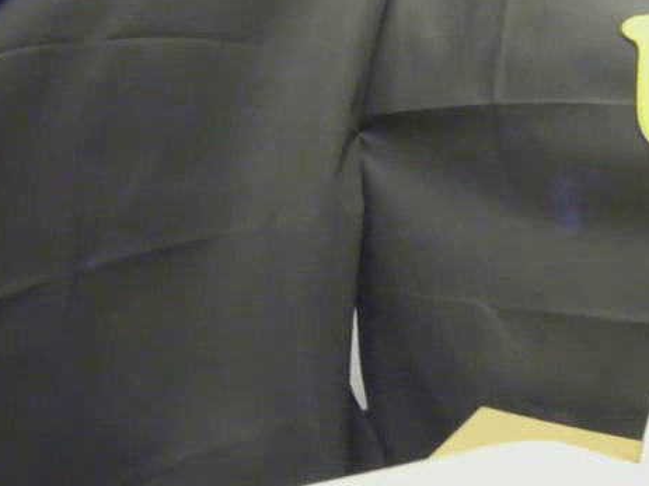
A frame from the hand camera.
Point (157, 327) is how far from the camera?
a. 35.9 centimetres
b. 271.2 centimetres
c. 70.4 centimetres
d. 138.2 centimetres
c
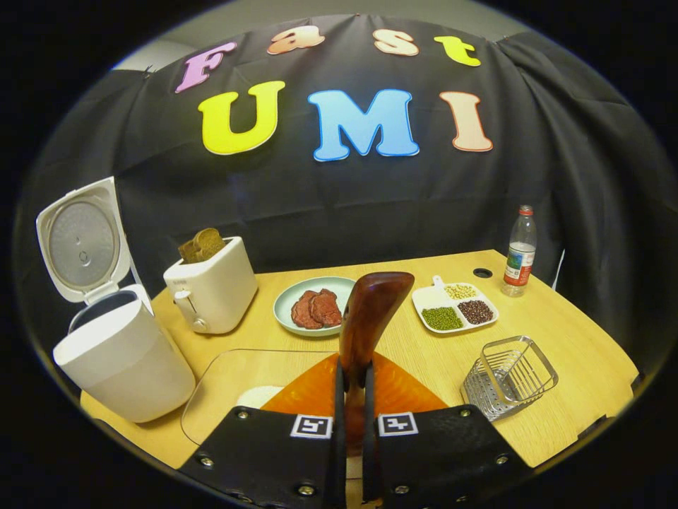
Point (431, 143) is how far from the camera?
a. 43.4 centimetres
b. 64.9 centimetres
b
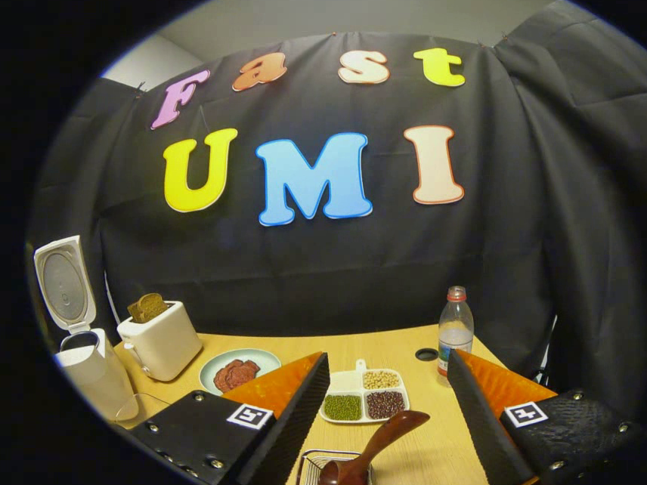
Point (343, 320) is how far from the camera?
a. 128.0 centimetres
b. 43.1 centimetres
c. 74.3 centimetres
c
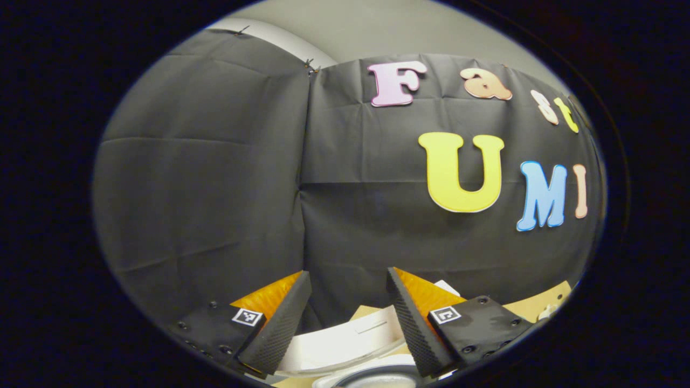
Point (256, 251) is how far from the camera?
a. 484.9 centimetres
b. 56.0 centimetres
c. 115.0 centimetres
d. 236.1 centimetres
b
